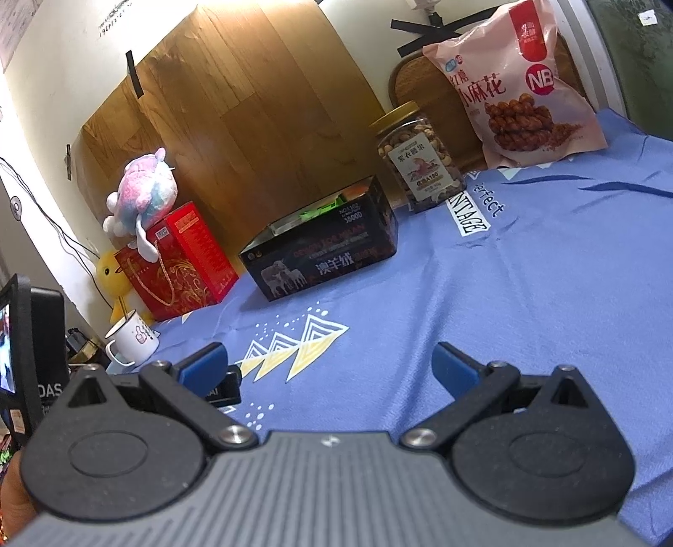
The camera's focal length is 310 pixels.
In camera coordinates, the white mug seen at <132, 341> has a depth of 49.0 centimeters.
Of the two, the black tin box seen at <323, 248> and the red gift box seen at <176, 261>, the one nearest the camera is the black tin box.
The gold-lidded nut jar seen at <421, 155> is at a depth of 41.0 centimeters.
The distance from the gold-lidded nut jar seen at <421, 155> to the red gift box seen at <176, 261> is 46.4 centimeters.
In this image, the depth of the surface at <362, 211> is roughly 35.5 centimeters.
The photo places the surface at <501, 210> at a depth of 30.7 centimeters.
The distance from the camera to the surface at <533, 304> is 18.8 centimeters.
